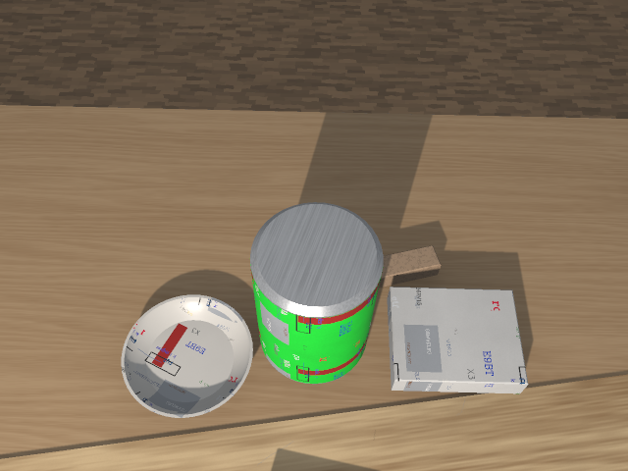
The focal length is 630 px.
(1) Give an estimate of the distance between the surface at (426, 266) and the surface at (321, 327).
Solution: 13.8 cm.
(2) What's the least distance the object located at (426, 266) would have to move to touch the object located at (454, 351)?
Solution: 1.1 cm.
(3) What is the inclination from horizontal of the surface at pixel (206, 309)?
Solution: 42°.
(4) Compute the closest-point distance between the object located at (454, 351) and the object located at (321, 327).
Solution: 1.5 cm.
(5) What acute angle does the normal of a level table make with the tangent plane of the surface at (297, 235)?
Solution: 90°.
